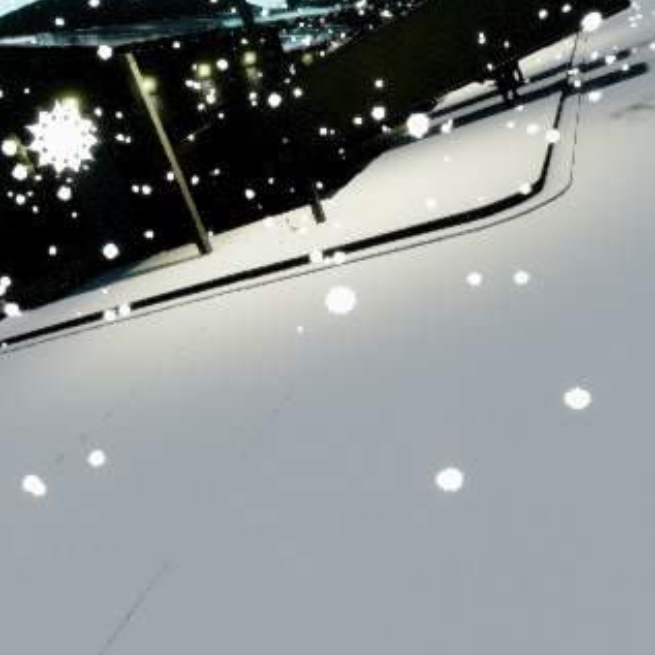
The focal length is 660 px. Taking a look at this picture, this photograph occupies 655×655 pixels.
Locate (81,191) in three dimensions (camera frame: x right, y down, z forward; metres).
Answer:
(-8.45, -4.70, 21.40)

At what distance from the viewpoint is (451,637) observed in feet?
12.9

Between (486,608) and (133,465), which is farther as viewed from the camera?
(133,465)

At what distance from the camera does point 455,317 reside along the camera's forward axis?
8207 mm

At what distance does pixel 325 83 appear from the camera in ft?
72.5

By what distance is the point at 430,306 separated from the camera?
8781 mm

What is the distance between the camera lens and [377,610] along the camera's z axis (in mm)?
4247

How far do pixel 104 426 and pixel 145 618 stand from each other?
430cm

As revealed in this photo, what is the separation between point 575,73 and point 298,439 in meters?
21.8

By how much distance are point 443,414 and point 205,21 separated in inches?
877

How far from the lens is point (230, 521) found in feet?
18.5

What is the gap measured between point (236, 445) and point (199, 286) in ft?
24.4

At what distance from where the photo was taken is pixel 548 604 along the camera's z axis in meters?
3.97

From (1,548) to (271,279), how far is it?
24.6 feet

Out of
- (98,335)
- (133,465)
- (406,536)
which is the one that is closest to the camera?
(406,536)

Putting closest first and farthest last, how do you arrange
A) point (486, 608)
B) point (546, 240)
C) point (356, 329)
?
point (486, 608), point (356, 329), point (546, 240)

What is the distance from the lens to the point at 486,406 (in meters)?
6.12

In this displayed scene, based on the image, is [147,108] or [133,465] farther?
[147,108]

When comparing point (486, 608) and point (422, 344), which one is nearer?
point (486, 608)

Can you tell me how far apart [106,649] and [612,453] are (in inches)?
149

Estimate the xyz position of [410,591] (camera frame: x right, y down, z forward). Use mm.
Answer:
(466, 1630, 4318)

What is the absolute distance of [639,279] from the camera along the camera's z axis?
24.8ft

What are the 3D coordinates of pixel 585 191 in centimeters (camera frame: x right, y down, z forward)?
(386, -214, 1124)
